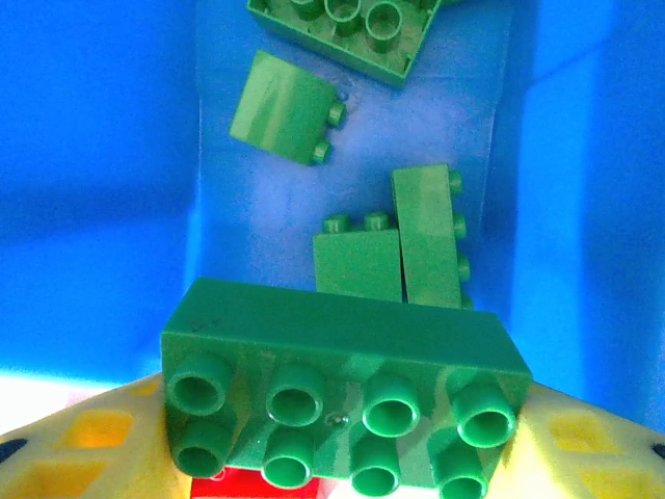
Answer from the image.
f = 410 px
Question: How far into the scene is pixel <196, 340>, counting from the camera?
Answer: Around 7 centimeters

Question: Along the viewing direction, how far away is pixel <81, 339>?
Answer: Around 13 centimeters

Question: Estimate the true distance between pixel <141, 438> and pixel <51, 378>.
Answer: Around 8 centimeters

Question: What's the distance to pixel <95, 279> from the camera position?
Answer: Around 14 centimeters

Question: Which is the more distant of pixel <51, 378> and pixel <550, 395>?
Answer: Pixel <51, 378>

Question: Depth order question: does pixel <141, 438> come after pixel <410, 126> going away from the camera?
Answer: No

